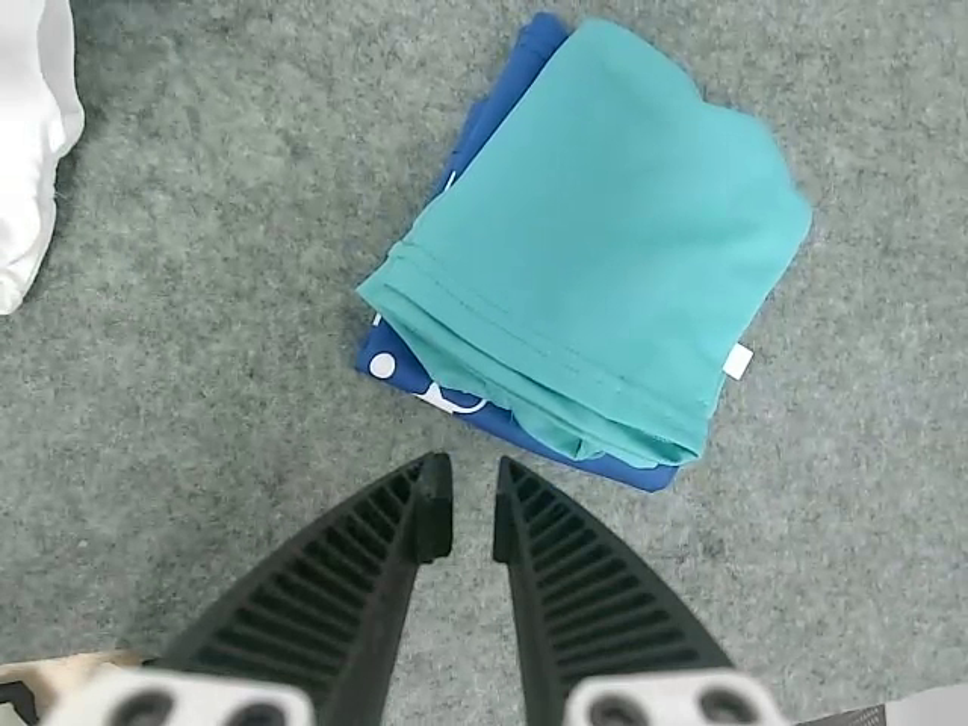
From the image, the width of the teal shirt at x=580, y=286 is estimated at 0.131 m.
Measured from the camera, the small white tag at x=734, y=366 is 0.301 m away.
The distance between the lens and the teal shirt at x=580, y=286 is 0.272 m.
